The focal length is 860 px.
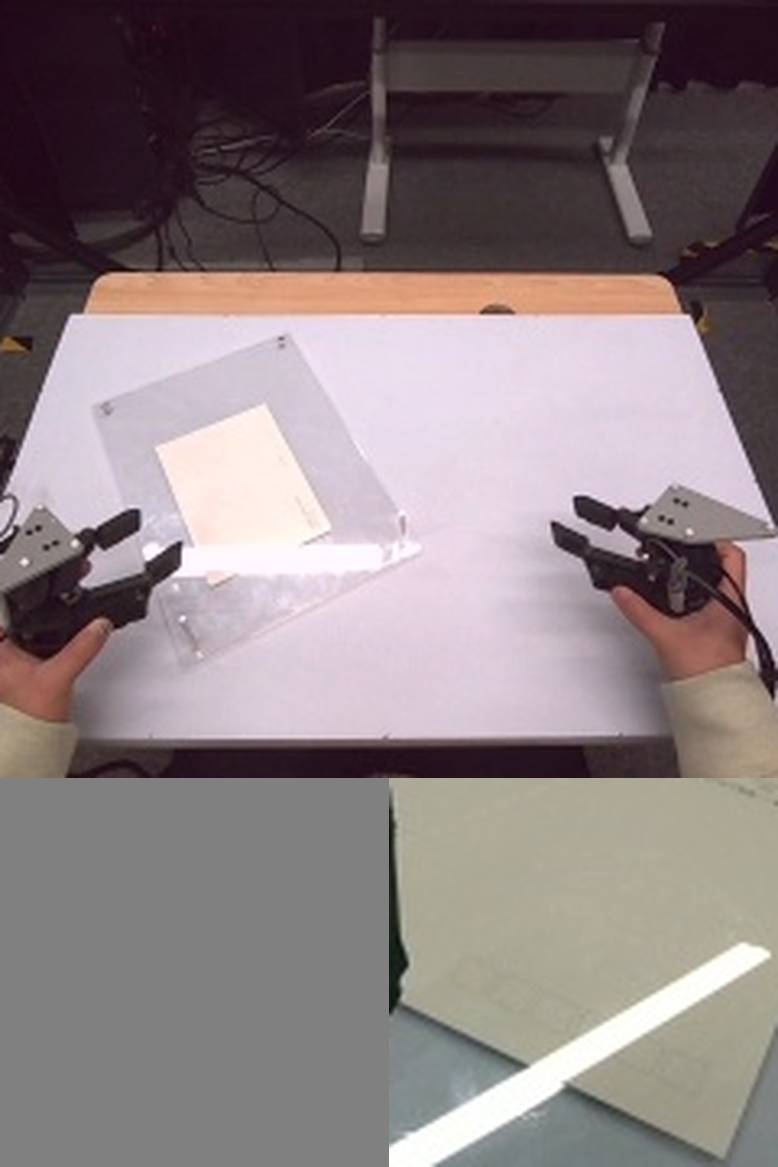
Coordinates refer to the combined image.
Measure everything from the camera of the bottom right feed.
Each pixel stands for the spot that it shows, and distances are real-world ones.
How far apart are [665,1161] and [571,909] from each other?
0.070 meters

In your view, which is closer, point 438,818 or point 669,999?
point 669,999

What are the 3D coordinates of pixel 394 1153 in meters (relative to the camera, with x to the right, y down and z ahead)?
(-0.037, 0.035, 0.169)

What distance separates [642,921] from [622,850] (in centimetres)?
2.6

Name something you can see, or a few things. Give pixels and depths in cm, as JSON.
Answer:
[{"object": "cream rectangular paper card", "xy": [457, 830], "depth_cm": 22.9}]

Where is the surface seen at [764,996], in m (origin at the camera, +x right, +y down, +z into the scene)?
(0.043, 0.005, 0.205)

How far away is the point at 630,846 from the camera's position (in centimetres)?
23.3

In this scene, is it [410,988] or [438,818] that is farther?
[438,818]

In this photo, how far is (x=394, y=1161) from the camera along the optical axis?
0.168 meters

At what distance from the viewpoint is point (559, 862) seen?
22.6 centimetres

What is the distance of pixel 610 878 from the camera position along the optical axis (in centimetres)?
22.5

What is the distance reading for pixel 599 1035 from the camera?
192mm

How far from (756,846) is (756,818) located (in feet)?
0.040

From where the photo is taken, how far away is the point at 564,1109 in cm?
17.9

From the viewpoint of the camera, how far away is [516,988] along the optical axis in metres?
0.198

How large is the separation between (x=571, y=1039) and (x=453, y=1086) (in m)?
0.028

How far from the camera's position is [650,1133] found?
179 mm
